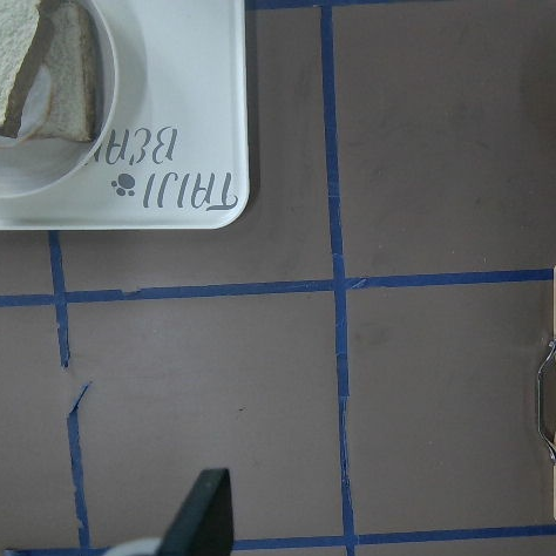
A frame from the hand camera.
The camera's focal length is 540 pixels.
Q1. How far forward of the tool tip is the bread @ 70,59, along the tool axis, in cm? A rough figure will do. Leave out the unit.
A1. 29

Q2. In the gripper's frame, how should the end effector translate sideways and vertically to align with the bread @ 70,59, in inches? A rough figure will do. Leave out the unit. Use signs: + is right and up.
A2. [-9, 8]

